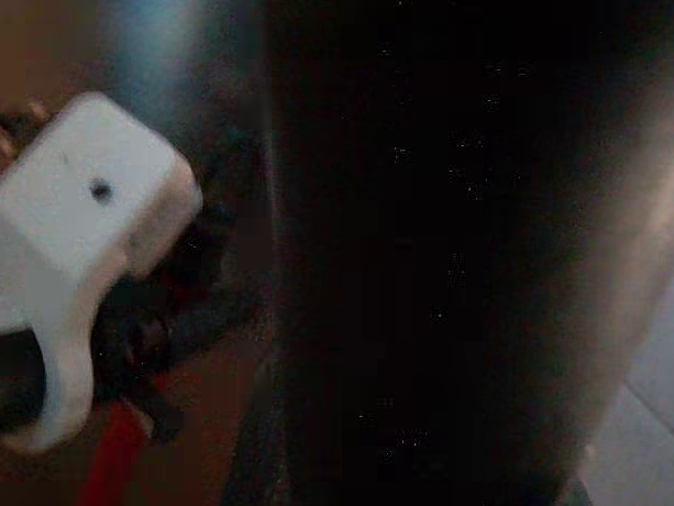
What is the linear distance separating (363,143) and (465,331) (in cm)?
3.1

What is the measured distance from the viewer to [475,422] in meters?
0.06

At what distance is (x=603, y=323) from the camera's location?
0.06 m

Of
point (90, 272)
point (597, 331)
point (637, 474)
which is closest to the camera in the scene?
point (597, 331)

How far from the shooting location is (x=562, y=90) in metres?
0.05

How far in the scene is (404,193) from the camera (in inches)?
2.47

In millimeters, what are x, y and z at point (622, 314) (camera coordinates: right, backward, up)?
(40, -62, -8)

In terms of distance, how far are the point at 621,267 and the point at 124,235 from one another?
11.9 cm

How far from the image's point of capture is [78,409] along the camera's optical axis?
0.15m

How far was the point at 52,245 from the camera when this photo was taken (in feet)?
0.42

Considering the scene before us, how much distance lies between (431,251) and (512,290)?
0.01m

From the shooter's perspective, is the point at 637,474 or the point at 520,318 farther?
the point at 637,474

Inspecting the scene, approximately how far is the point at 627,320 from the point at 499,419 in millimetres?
23

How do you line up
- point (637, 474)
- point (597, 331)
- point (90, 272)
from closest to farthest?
point (597, 331)
point (90, 272)
point (637, 474)

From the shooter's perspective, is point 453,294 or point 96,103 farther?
point 96,103

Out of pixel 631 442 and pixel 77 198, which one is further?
pixel 631 442

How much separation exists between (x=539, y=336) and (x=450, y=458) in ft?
0.07

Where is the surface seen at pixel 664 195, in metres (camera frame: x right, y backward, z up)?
(0.038, -0.052, 0.007)

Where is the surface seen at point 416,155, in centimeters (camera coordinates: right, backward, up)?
(1.1, -6.1, 1.3)

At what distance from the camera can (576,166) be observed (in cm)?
5.6

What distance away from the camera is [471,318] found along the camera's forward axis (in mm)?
64

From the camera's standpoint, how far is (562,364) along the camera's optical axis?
6.3 cm
